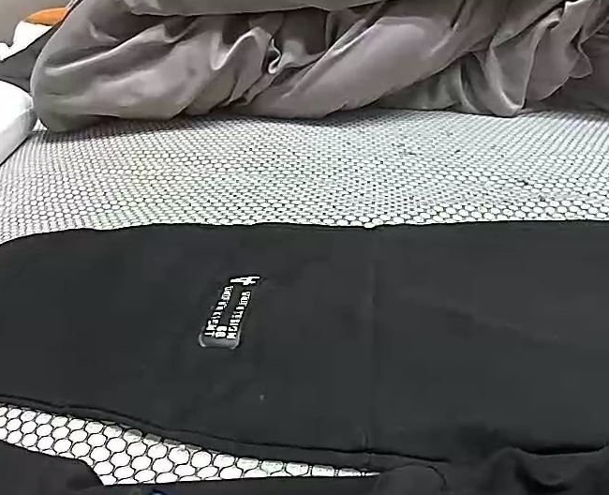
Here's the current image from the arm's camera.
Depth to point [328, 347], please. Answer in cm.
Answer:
It's roughly 30 centimeters from the lens.
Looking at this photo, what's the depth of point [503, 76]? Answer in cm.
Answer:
Depth: 71 centimeters.
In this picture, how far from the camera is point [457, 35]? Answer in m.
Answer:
Maybe 0.68 meters.
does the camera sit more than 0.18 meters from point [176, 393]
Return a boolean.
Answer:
True
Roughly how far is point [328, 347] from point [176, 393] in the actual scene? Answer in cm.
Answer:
Straight line: 8 centimeters.
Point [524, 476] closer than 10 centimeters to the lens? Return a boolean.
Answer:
False
